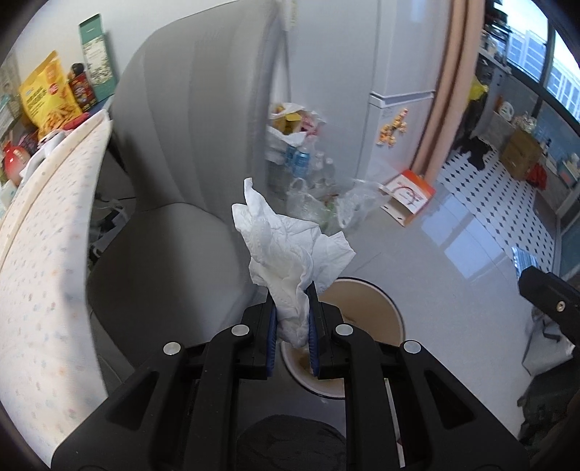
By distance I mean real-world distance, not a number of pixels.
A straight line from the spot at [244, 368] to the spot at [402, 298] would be 91.0 centimetres long.
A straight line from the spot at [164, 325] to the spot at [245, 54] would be 47.3 centimetres long.
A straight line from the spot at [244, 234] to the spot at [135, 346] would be 44.5 centimetres long.
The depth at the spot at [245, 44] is 18.7 centimetres.
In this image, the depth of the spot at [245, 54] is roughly 18.9 centimetres.
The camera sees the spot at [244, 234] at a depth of 10.6 centimetres.
